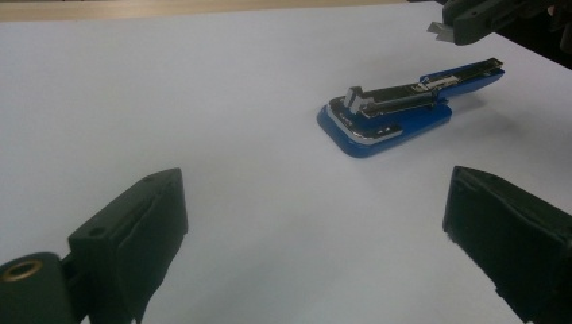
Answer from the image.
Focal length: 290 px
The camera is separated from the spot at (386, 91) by 24.1 cm.
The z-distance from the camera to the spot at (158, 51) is 27.7 cm.
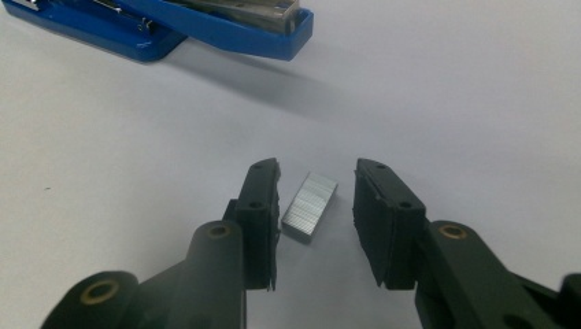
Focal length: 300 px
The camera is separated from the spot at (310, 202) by 11.6 cm.
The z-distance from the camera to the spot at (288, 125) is 14.2 cm.
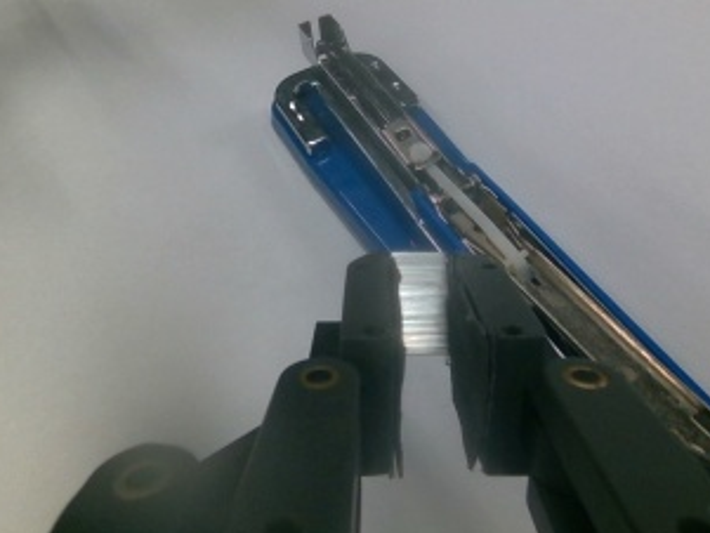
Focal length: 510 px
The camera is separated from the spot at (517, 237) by 15.1 cm.
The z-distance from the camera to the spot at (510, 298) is 8.2 cm.
